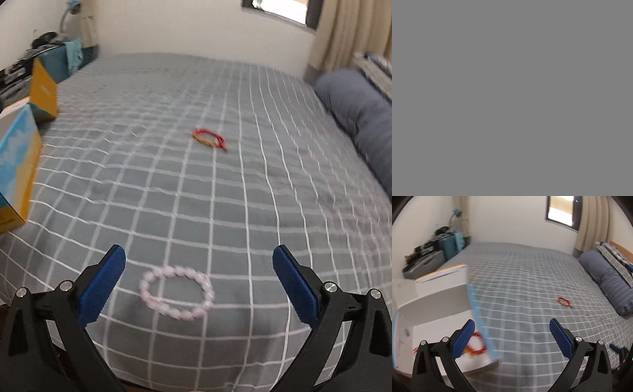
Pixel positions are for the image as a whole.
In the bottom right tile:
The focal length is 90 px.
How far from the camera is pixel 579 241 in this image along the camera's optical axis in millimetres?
795

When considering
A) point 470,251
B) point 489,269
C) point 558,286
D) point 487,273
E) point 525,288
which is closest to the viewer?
point 525,288

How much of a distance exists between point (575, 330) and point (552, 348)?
129 mm

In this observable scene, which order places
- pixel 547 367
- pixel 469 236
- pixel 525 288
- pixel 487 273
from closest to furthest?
pixel 547 367 < pixel 525 288 < pixel 487 273 < pixel 469 236

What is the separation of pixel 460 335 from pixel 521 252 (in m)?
0.980

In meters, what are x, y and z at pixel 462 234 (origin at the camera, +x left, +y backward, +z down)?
(0.615, -0.861, -0.759)

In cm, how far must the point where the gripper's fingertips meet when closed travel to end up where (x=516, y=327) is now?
18.1

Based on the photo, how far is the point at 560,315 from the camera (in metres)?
0.339

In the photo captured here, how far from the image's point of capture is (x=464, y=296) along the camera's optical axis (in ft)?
0.923

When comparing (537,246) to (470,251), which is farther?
(537,246)

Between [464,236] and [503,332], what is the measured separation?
1201 mm

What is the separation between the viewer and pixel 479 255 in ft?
2.696

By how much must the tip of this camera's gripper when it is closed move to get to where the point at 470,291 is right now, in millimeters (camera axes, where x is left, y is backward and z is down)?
(113, -109, -45)

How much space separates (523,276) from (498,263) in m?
0.252

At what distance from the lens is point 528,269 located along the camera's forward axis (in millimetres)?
666

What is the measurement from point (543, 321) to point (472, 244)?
1.215 meters

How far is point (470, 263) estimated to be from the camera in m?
0.681

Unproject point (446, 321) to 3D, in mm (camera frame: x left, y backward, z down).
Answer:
(246, -274, 98)

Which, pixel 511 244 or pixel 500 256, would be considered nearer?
pixel 500 256

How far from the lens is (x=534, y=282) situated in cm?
53.1

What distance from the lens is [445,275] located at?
1.311 feet

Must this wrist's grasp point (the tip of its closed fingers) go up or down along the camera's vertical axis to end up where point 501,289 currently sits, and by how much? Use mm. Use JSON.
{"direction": "up", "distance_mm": 62}

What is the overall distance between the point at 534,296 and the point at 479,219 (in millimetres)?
1206

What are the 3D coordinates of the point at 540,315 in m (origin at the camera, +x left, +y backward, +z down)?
(-0.111, -0.340, 0.078)

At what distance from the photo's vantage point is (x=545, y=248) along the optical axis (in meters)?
1.027

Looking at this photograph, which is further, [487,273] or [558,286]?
[487,273]

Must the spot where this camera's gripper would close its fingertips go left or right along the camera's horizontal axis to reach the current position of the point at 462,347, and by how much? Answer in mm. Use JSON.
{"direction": "left", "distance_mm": 48}
